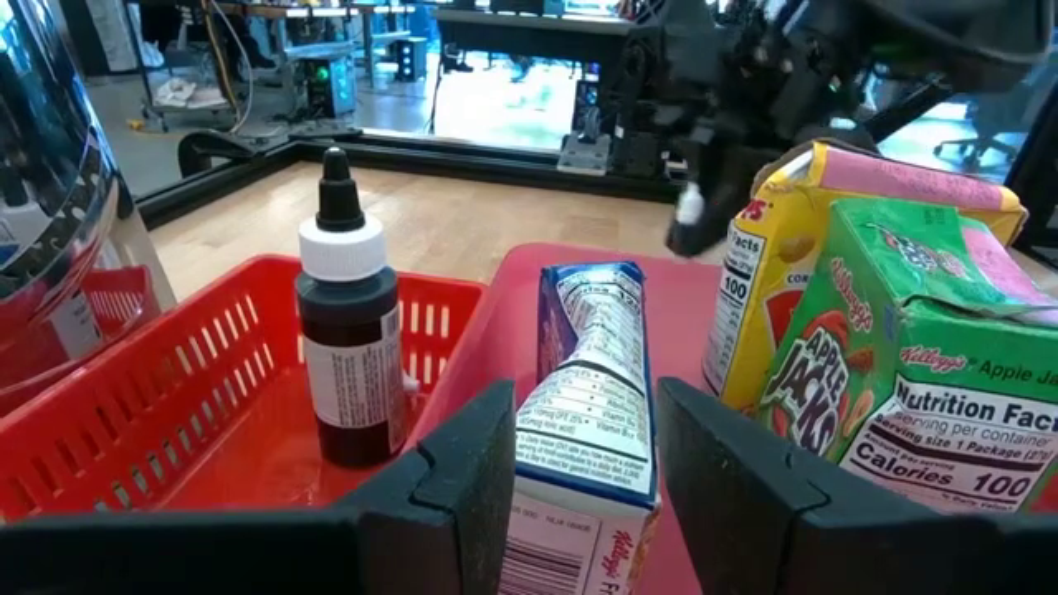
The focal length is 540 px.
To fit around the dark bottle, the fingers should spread 0.03 m.
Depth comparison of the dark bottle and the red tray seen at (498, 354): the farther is the red tray.
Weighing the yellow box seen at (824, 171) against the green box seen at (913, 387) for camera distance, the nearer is the green box.
